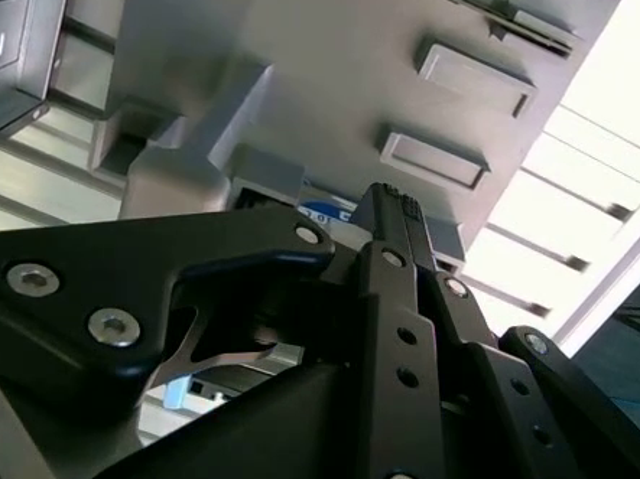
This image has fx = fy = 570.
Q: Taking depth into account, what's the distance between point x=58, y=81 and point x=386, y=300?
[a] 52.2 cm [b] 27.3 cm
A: [b] 27.3 cm
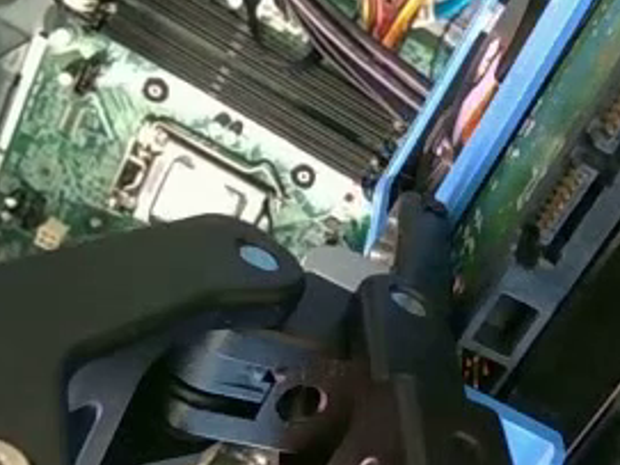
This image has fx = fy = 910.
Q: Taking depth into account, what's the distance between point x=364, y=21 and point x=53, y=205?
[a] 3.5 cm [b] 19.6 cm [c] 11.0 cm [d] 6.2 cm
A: [b] 19.6 cm
